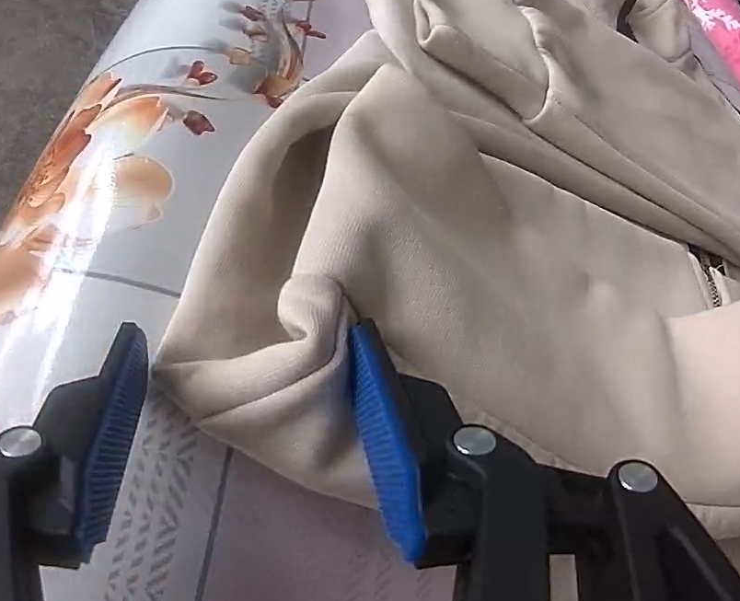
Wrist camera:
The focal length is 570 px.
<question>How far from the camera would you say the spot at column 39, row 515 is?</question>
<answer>roughly 6.5 cm</answer>
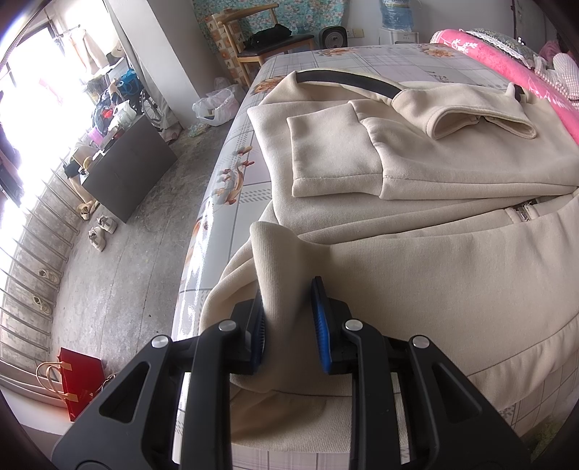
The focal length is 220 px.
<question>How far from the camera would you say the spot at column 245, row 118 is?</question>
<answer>roughly 28.2 cm</answer>
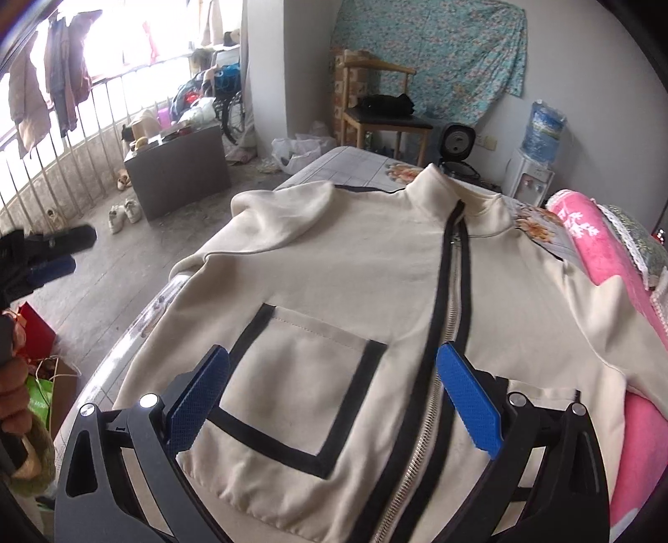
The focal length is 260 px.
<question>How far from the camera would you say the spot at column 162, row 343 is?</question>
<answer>roughly 19.7 cm</answer>
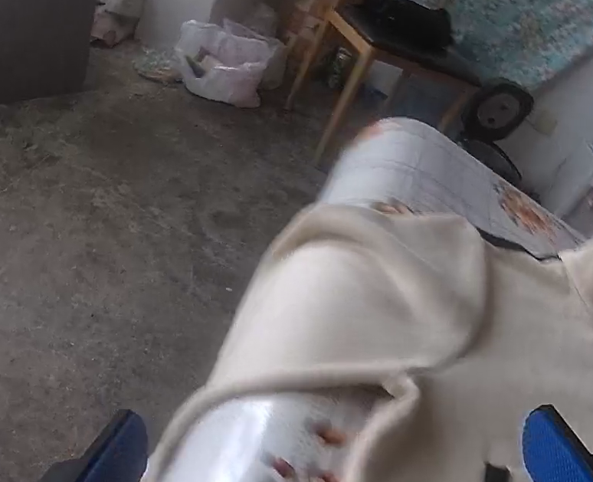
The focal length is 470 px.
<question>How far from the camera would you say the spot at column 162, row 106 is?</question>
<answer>roughly 127.2 cm</answer>
